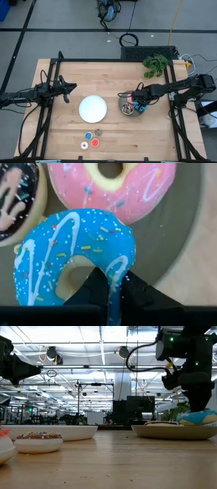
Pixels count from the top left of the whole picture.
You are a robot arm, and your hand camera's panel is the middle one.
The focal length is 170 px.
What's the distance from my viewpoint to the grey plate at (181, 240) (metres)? 0.146 metres
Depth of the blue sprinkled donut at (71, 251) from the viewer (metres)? 0.088 metres
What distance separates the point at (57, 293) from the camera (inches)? 3.7 inches
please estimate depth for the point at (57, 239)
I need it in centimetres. 8.7 centimetres
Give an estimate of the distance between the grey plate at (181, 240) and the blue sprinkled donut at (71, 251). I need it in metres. 0.099 metres
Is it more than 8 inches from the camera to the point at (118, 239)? nope
